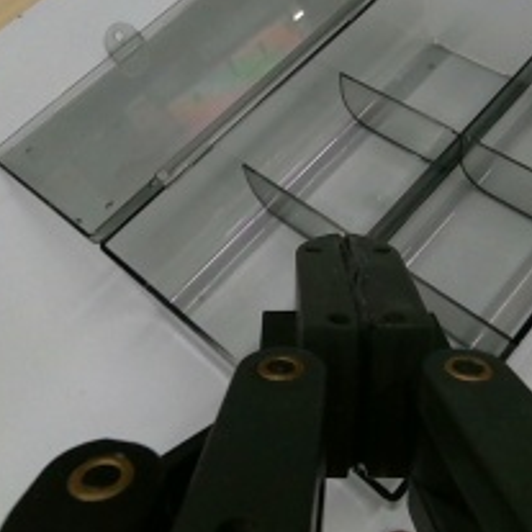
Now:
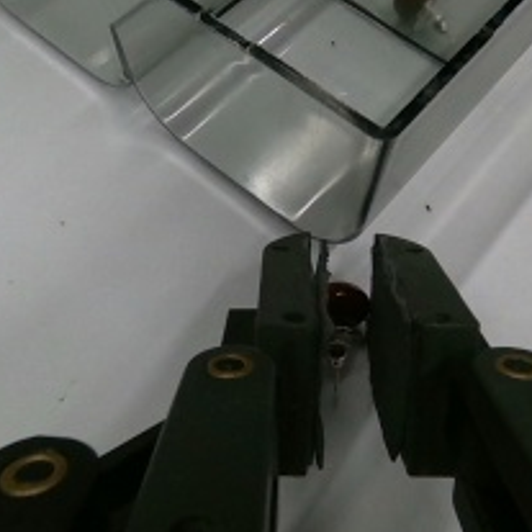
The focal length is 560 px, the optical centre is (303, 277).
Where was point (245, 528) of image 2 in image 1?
on the gripper
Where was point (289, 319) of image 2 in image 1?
on the gripper
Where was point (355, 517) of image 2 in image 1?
out of view
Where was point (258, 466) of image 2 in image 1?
on the gripper
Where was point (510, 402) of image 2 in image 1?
on the gripper
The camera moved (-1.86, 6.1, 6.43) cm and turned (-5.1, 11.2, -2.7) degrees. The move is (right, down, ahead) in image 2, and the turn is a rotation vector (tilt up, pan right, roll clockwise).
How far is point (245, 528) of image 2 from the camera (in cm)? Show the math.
Match in image 1: it moves with the camera, so can't triangulate
Depth by eye ≈ 4.9 cm
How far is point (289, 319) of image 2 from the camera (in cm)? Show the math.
Match in image 1: it moves with the camera, so can't triangulate
Depth by eye ≈ 7.8 cm
